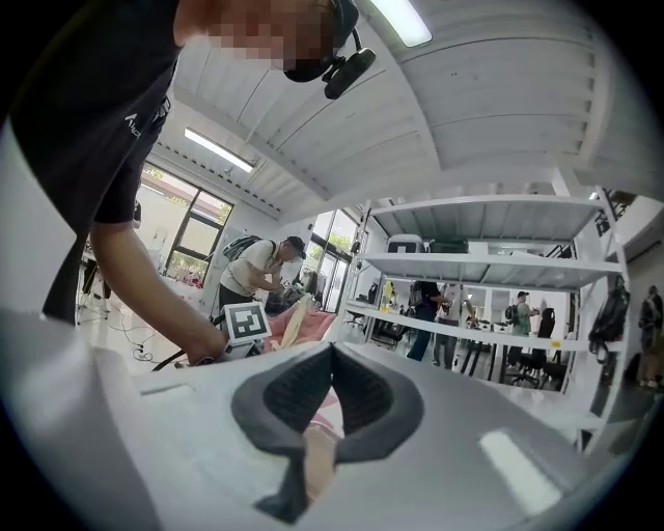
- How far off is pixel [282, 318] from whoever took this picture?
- around 2.06 meters
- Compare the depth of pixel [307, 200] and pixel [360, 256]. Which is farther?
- pixel [307, 200]
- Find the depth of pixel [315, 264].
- around 6.12 meters
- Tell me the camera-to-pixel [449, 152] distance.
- around 1.46 meters
